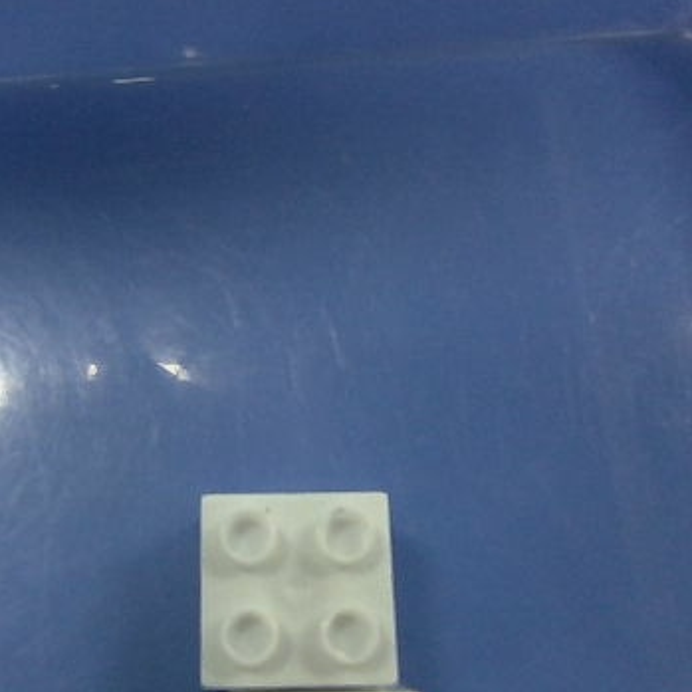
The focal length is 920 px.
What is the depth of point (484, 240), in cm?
19.3
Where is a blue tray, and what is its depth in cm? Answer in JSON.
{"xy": [14, 260], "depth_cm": 19.1}
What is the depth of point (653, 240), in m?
0.193
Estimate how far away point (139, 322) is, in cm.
18.7
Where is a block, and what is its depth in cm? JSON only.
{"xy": [296, 566], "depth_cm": 15.3}
